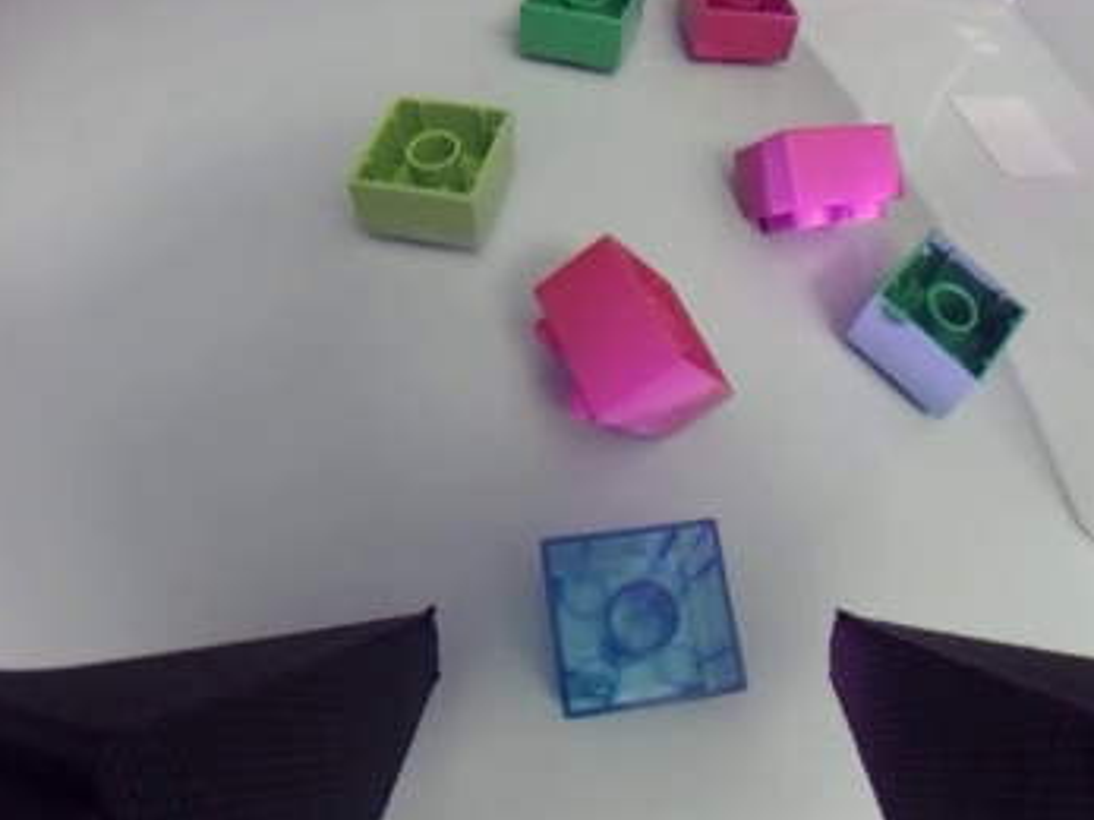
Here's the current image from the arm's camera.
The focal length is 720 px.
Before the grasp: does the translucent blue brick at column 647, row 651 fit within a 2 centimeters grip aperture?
No.
